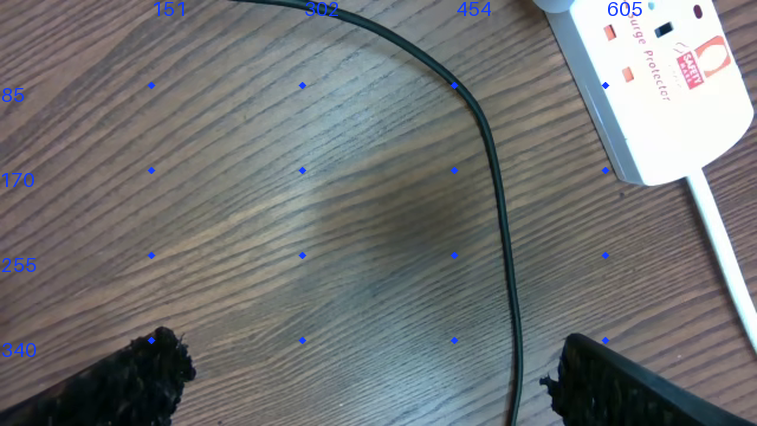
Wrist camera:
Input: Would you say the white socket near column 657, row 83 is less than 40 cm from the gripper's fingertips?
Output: Yes
